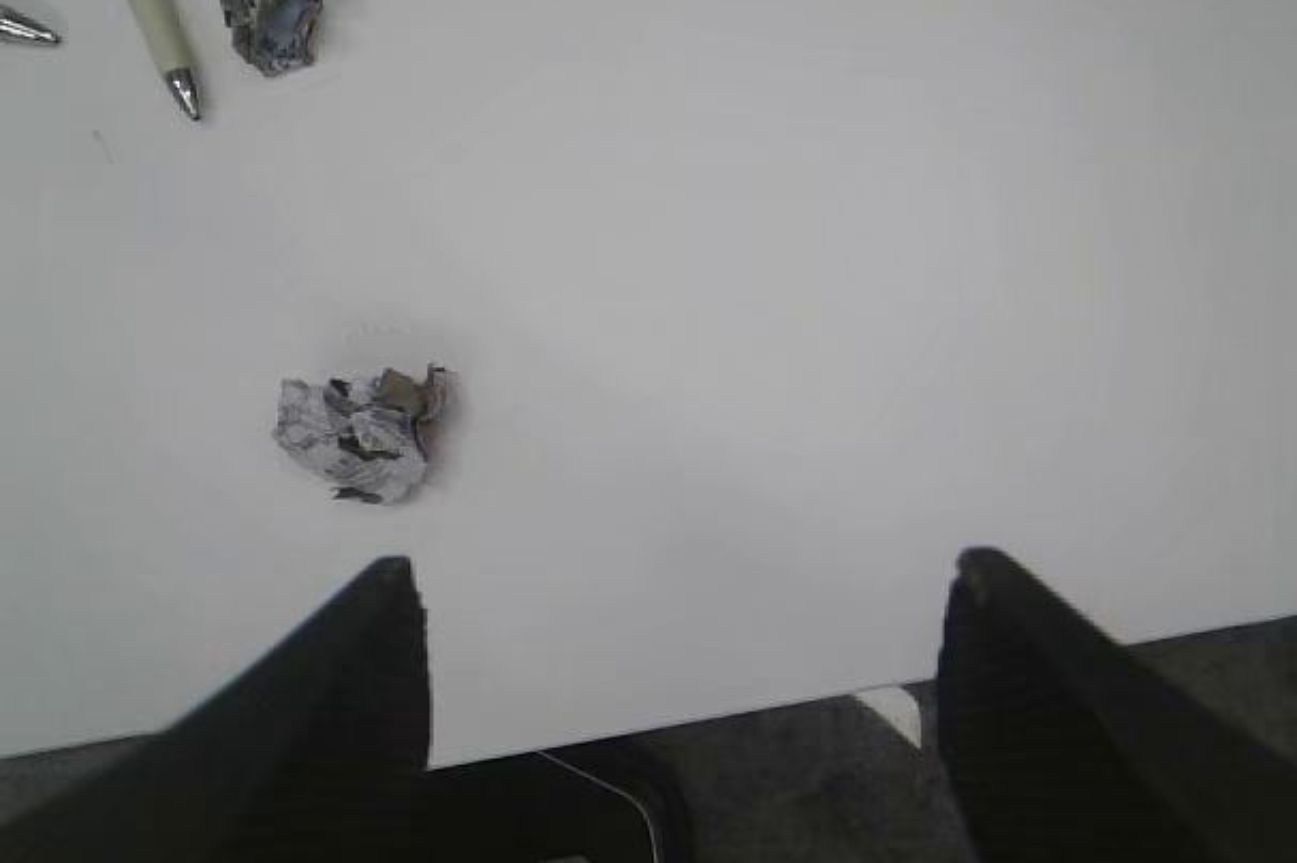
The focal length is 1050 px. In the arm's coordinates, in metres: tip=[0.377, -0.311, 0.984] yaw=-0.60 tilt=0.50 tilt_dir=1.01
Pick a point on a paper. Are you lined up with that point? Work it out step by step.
Paper: at (353, 430)
Where the gripper would land: (678, 491)
Offset right in the picture ≈ -0.096 m
Offset up in the picture ≈ 0.019 m
Picture right, in the arm's axes = (cos(yaw), sin(yaw)) = (cos(-0.60), sin(-0.60)) = (0.825, -0.565)
Picture up, in the arm's axes = (-sin(yaw), cos(yaw)) = (0.565, 0.825)
Move = offset right × picture right + offset up × picture up = -0.096 × (0.825, -0.565) + 0.019 × (0.565, 0.825) = (-0.068, 0.070) m
Target = tip + move = (0.377, -0.311) + (-0.068, 0.070) = (0.309, -0.241) m
Length of the move = √((-0.068)² + 0.070²) = 0.098 m
Lined up (within 0.02 m)? 0.098 ≥ 0.02, so no
